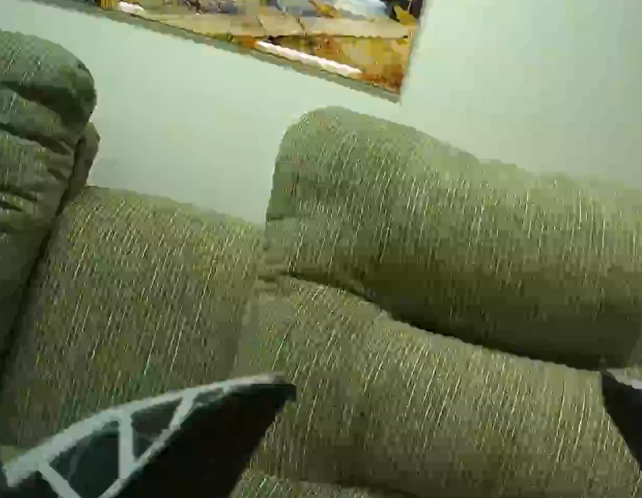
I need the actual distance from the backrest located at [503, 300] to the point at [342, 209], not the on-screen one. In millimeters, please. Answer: roughly 231mm
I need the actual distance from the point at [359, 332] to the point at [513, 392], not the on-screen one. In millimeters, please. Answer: roughly 194mm
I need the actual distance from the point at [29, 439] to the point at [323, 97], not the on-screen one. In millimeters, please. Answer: roughly 763mm
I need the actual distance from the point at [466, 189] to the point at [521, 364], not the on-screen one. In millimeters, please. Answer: roughly 228mm
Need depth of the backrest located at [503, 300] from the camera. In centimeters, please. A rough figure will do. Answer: Its depth is about 58cm.
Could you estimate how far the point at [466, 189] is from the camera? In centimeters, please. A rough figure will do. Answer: Somewhere near 61cm.
